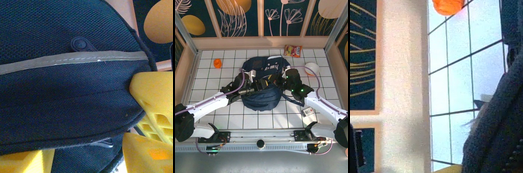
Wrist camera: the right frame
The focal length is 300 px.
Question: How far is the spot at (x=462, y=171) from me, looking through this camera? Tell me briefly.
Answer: In camera coordinates, the spot at (x=462, y=171) has a depth of 7.5 cm.

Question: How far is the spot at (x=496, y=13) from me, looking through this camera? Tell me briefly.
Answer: In camera coordinates, the spot at (x=496, y=13) has a depth of 46.5 cm.

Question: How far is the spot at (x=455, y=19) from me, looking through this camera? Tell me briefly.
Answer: In camera coordinates, the spot at (x=455, y=19) has a depth of 60.1 cm.

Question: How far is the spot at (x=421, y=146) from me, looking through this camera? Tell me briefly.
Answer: In camera coordinates, the spot at (x=421, y=146) has a depth of 78.3 cm.

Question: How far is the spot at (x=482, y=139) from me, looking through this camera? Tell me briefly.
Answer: In camera coordinates, the spot at (x=482, y=139) has a depth of 6.9 cm.

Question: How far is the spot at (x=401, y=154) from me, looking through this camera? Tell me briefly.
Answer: In camera coordinates, the spot at (x=401, y=154) has a depth of 76.0 cm.

